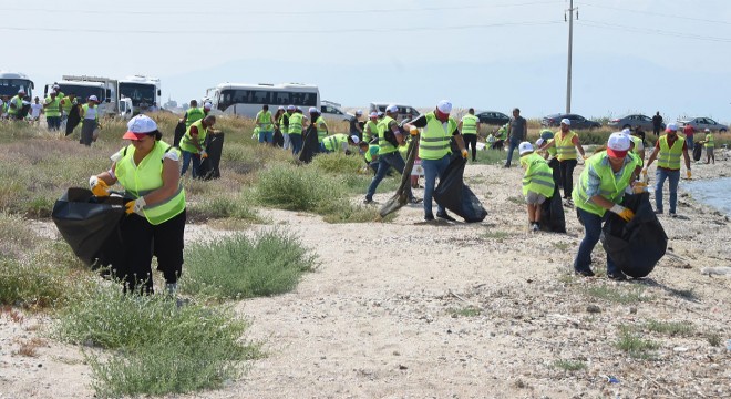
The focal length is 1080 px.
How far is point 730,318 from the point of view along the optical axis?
30.2 ft

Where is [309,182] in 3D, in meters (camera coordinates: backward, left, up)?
(-16.92, 0.87, 0.27)

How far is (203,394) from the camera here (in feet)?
20.1

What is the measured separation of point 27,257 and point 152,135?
214 cm

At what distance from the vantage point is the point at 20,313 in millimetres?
7914

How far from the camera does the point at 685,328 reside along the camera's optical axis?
27.2 feet

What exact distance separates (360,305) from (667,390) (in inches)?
117

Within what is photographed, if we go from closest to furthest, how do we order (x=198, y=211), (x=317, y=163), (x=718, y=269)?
(x=718, y=269)
(x=198, y=211)
(x=317, y=163)

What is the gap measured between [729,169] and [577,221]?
86.5 feet

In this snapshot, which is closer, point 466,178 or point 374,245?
point 374,245

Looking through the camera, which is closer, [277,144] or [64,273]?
[64,273]

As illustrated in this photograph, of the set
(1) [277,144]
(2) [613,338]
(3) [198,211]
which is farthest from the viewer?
(1) [277,144]

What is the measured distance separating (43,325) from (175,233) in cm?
118

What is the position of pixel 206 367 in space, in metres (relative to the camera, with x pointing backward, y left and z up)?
(-6.38, 0.93, -0.99)

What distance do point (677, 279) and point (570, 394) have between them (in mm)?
4892

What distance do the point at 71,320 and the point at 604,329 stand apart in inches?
154

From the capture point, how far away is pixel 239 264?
10.1m

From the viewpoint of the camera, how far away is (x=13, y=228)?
10.8 meters

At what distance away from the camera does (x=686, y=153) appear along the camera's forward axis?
18.5m

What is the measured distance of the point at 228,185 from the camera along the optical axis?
759 inches

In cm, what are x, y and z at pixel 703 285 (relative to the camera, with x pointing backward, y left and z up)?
(-1091, -340, -86)

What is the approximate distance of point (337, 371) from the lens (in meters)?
6.73
